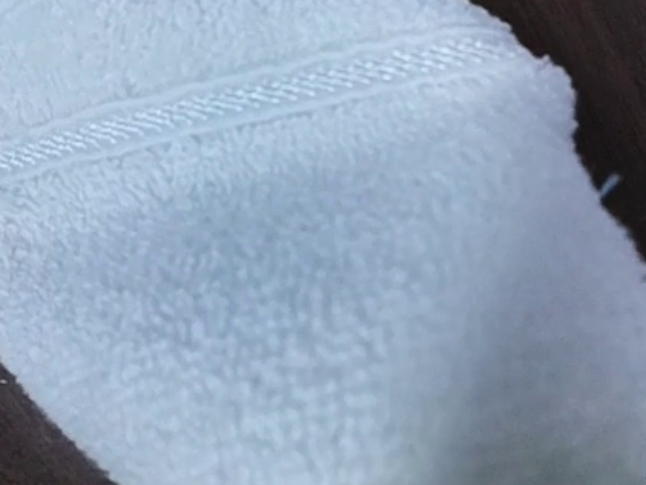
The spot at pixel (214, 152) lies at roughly 3.3 inches from the camera.
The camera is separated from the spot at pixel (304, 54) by 3.2 inches.
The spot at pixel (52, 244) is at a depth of 3.3 inches.
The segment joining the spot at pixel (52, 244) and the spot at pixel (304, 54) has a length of 2.2 inches.
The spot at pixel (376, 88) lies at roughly 3.2 inches from the camera.
